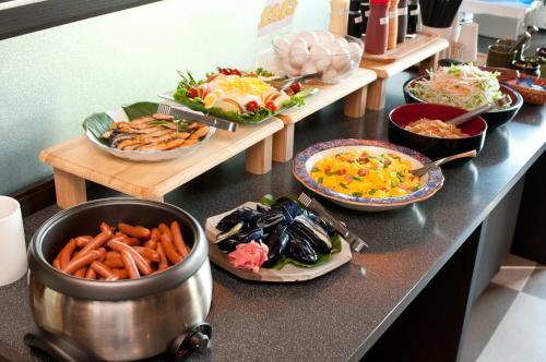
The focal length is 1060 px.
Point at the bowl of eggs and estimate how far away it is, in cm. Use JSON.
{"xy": [317, 55], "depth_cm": 239.9}
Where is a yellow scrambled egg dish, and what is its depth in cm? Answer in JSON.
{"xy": [366, 175], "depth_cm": 215.3}
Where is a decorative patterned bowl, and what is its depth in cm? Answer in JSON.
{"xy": [371, 148], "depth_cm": 229.5}
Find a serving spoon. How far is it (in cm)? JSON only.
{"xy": [441, 161], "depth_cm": 223.6}
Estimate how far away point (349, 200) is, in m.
2.083
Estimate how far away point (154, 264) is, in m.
1.765
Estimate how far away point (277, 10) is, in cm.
251.8
